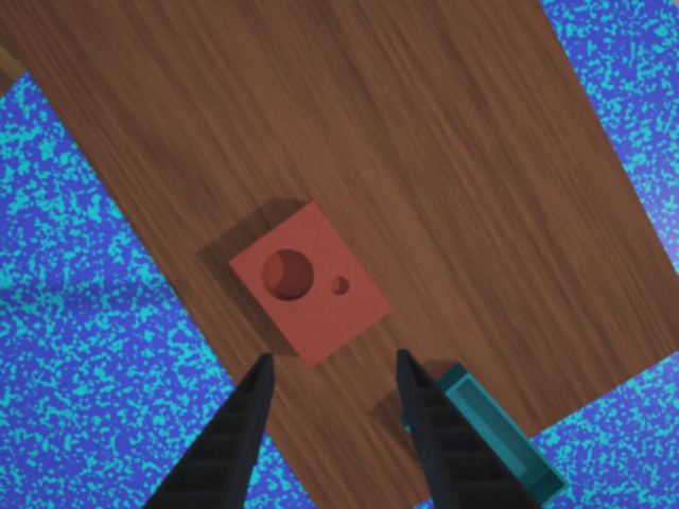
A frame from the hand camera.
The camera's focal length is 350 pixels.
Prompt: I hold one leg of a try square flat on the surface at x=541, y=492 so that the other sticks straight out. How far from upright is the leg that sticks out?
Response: 90°

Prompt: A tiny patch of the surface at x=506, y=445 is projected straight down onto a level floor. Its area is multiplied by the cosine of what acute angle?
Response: 0°

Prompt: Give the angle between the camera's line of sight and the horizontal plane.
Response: 85°

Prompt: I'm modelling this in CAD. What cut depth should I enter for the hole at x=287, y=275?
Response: 13 millimetres

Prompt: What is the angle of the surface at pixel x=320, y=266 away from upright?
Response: 90°

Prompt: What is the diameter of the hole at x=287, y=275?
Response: 26 millimetres

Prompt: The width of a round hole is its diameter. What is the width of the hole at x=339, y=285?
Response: 10 millimetres

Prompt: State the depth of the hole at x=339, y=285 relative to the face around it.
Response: 4 millimetres

